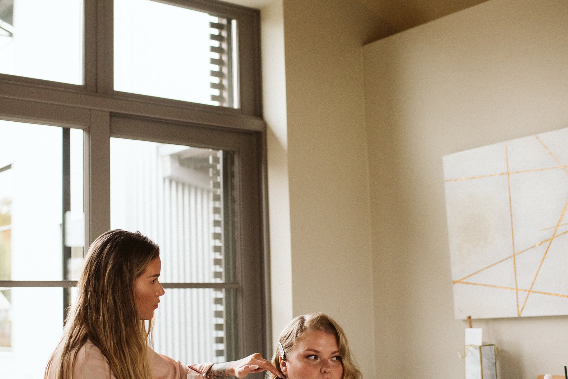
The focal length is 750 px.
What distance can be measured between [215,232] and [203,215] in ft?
0.35

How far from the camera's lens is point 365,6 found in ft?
14.1

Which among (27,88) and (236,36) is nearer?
(27,88)

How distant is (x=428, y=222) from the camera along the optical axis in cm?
378

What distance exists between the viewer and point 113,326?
6.80 feet

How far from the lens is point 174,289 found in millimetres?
3601

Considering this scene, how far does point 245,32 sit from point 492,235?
5.43 ft

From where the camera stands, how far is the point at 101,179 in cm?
338

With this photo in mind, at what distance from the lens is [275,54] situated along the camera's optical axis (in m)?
3.92

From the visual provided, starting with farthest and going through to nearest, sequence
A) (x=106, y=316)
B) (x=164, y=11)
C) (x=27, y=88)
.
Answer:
(x=164, y=11) → (x=27, y=88) → (x=106, y=316)

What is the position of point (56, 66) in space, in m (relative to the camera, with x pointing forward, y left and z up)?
(3.37, 1.02, 0.55)

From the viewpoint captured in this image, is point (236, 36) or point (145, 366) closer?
point (145, 366)

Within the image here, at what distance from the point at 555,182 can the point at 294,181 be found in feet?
4.07

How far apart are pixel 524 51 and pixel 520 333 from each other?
1283mm

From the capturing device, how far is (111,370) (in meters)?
2.02

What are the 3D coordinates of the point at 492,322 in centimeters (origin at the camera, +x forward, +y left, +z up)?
(346, -96, -61)

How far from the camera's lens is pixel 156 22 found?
374 cm

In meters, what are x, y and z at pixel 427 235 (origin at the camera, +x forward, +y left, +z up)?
(3.77, -0.72, -0.23)

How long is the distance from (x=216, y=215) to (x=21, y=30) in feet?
4.14

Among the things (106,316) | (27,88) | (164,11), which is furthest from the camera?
(164,11)

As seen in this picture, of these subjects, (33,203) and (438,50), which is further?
(438,50)

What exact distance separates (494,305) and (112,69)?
2066mm

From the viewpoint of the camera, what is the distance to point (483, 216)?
3.49m
